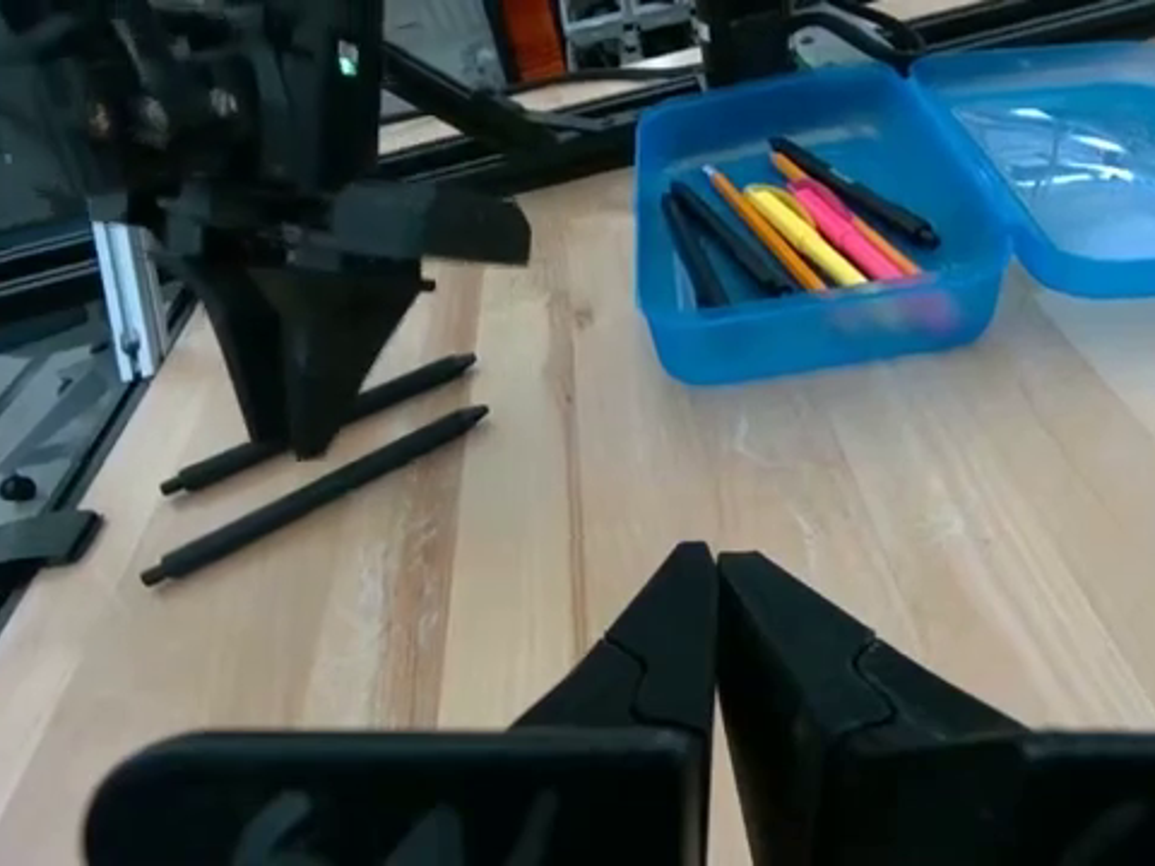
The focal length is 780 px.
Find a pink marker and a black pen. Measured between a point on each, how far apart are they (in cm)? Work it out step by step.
Pink marker: at (828, 215), depth ≈ 36.1 cm
Black pen: at (405, 448), depth ≈ 31.6 cm
Gap across the image ≈ 21.2 cm
Depth gap = 36.1 - 31.6 = 4.5 cm
Total distance = sqrt(gap across the image^2 + depth gap^2) = sqrt(21.2^2 + 4.5^2) = 21.7 cm
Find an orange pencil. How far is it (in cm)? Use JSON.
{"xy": [797, 265], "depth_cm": 34.1}
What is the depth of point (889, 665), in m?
0.069
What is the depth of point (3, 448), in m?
1.923
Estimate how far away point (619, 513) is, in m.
0.273
